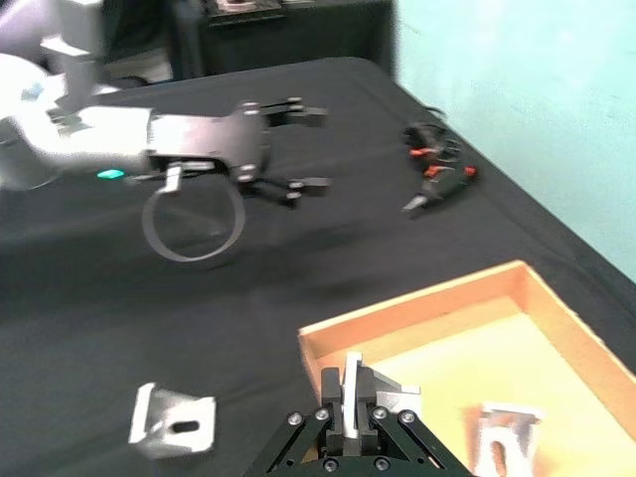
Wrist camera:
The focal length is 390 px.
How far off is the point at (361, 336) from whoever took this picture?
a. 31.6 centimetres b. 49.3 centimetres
a

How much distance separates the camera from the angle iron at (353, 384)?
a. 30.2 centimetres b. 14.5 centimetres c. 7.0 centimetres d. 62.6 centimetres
b

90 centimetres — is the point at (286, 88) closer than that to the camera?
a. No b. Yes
b

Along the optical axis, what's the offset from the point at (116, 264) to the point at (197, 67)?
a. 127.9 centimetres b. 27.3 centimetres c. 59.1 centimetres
c

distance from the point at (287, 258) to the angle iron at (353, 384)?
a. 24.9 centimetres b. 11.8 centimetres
a

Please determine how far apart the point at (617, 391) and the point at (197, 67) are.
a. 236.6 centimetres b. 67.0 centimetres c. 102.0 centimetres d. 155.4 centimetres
c

